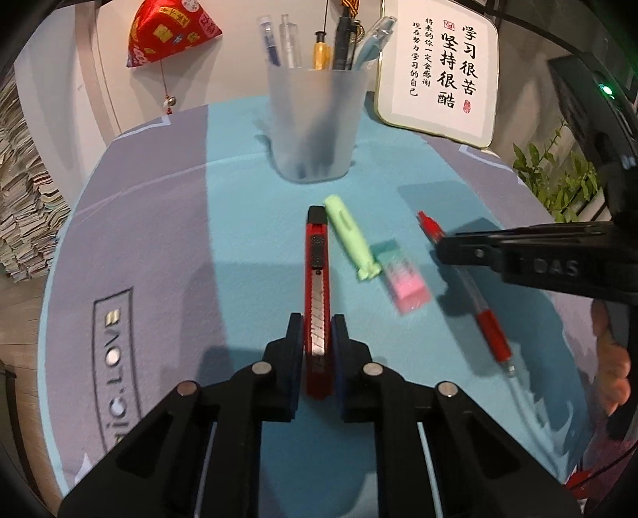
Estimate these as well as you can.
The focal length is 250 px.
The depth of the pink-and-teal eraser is 13.7 centimetres.
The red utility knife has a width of 1.4 centimetres.
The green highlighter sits 15.0 centimetres from the camera.
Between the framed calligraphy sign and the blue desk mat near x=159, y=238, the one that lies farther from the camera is the framed calligraphy sign.
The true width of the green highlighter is 1.6 centimetres.
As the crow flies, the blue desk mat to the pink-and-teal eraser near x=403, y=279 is 16.9 centimetres.
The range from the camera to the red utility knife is 13.7 centimetres.
